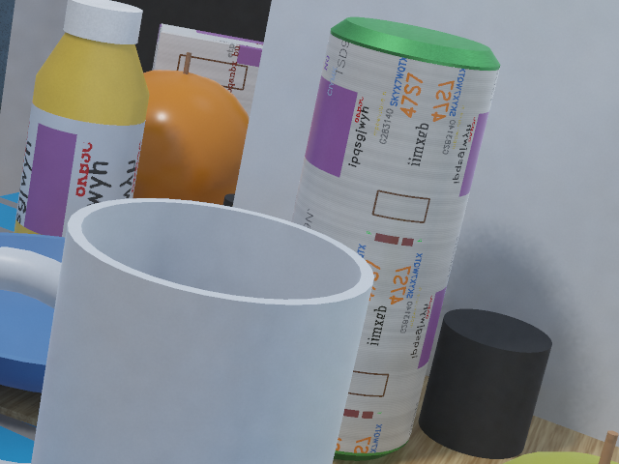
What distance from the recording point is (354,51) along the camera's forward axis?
0.357 m

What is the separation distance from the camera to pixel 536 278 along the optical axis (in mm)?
448

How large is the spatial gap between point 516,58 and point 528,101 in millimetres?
16

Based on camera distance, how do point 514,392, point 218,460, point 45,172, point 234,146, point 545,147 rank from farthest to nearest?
point 234,146
point 45,172
point 545,147
point 514,392
point 218,460

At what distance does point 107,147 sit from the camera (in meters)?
0.489

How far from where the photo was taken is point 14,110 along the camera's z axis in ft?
7.648

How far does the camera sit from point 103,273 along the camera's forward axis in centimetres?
25.3

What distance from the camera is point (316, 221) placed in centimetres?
37.2

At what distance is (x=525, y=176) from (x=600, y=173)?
27mm

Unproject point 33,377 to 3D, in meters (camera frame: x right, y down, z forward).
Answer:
(-0.082, 0.043, 0.362)

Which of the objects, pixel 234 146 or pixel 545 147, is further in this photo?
pixel 234 146

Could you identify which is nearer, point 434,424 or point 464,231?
point 434,424

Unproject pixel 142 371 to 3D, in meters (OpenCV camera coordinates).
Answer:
(-0.034, 0.029, 0.252)

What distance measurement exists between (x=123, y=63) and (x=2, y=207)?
129mm

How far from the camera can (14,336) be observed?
42.0 cm

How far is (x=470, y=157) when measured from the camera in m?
0.369

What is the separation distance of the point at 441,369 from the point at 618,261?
76 millimetres
